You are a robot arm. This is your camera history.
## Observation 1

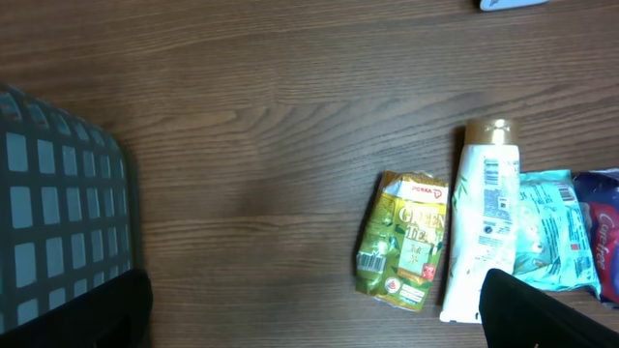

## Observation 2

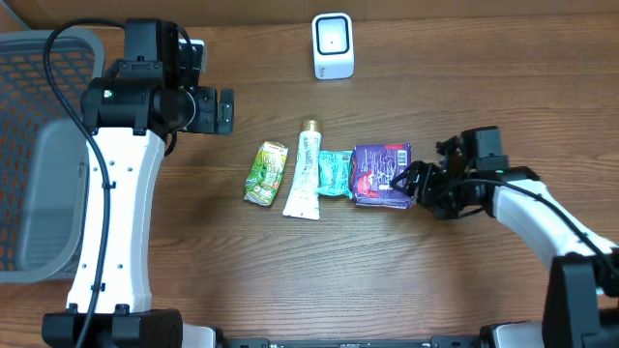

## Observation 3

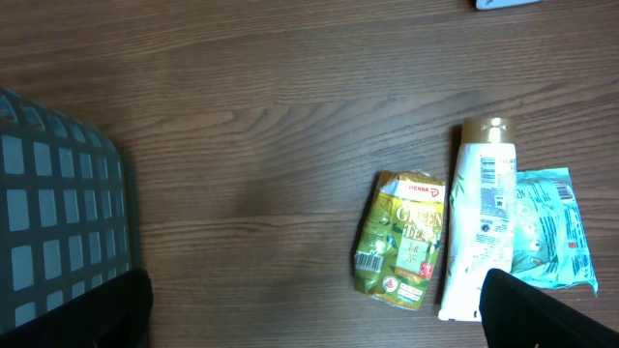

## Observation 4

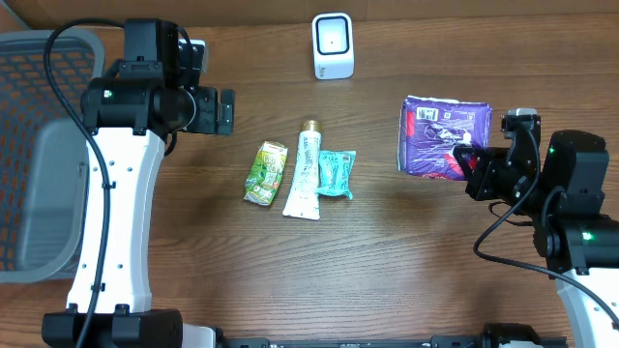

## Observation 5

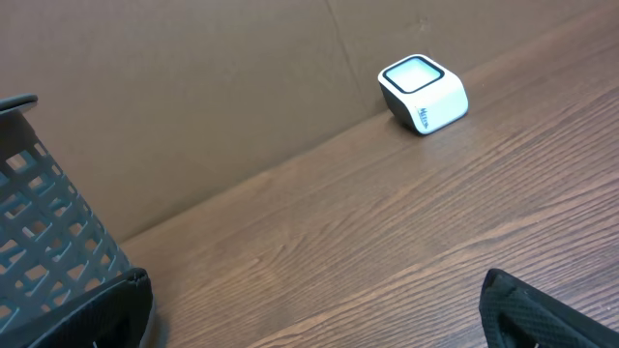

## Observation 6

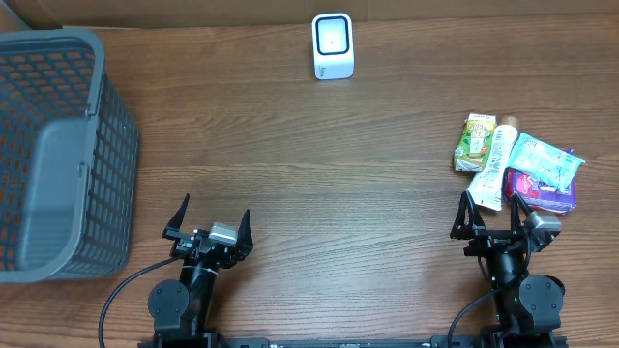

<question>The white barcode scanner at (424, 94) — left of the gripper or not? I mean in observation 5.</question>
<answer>no</answer>
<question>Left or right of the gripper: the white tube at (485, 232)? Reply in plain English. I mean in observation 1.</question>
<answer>Measured against the claw, the white tube at (485, 232) lies right.</answer>
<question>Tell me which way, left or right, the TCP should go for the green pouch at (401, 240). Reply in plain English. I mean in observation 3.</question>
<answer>The lateral correction needed for the green pouch at (401, 240) is to the right.</answer>
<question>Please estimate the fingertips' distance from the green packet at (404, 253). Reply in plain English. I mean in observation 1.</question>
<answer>The green packet at (404, 253) lies roughly 0.242 m from the fingertips.</answer>
